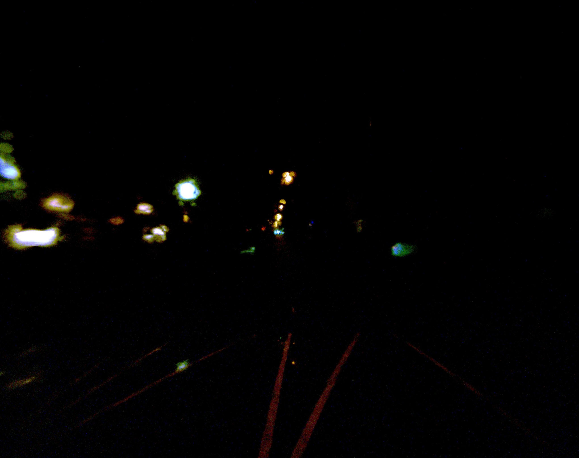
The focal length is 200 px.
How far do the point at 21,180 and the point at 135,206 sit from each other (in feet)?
10.1

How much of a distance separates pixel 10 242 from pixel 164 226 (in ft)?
14.5

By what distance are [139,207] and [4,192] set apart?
346 cm

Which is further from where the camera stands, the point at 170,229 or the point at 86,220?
the point at 170,229

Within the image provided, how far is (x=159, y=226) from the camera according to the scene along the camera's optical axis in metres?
9.55

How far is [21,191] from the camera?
22.0ft

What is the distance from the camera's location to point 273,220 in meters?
57.9

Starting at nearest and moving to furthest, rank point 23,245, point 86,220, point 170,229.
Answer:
point 23,245, point 86,220, point 170,229

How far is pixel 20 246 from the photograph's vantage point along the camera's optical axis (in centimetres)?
663

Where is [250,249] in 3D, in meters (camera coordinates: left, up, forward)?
(2.59, -1.15, 13.23)

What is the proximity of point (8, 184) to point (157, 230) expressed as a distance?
4.37 meters

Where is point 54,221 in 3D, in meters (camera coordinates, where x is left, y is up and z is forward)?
(8.40, 0.36, 7.24)

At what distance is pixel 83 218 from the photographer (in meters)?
8.10

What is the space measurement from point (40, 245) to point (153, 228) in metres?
3.36

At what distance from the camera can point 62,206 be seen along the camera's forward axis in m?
7.33

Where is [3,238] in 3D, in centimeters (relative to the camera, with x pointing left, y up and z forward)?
(927, -22, 656)

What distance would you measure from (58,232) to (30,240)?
0.66m

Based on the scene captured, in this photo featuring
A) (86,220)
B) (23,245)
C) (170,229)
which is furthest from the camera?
(170,229)

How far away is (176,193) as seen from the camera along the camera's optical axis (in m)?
10.3

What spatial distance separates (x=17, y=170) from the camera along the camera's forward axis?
21.9 feet

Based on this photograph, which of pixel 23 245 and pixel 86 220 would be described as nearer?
pixel 23 245

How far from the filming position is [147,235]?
7.68 m
